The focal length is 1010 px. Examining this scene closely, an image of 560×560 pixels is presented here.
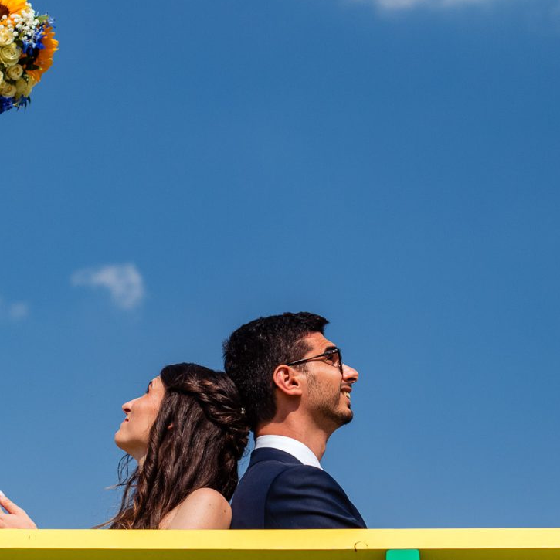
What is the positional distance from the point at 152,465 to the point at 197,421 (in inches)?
11.0

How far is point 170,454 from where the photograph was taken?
449 centimetres

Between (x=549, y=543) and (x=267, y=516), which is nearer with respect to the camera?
(x=549, y=543)

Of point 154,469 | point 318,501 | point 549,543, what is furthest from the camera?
point 154,469

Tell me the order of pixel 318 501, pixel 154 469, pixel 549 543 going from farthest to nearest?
pixel 154 469 → pixel 318 501 → pixel 549 543

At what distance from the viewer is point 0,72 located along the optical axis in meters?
5.30

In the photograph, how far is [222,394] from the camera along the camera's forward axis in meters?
4.64

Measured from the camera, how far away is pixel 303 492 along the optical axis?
3.83 metres

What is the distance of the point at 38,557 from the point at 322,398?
2.55 meters

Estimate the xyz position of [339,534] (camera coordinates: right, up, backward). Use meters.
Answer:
(0.12, -0.53, -2.12)

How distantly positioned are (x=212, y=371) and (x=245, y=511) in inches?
37.7

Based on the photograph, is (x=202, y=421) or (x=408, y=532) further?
(x=202, y=421)

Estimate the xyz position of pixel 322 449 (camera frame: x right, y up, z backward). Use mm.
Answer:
(190, -759, -4547)

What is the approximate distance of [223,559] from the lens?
2096 millimetres

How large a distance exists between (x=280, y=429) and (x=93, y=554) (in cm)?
249

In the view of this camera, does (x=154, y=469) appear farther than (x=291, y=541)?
Yes

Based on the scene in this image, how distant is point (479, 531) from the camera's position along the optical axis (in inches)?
83.7

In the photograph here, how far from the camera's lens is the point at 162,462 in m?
4.48

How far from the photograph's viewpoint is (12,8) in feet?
17.8

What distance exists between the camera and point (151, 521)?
4.37 meters

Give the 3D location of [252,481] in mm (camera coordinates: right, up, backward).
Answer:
(-109, -813, -4076)

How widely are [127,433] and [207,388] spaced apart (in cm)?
42

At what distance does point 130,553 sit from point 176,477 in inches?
91.8
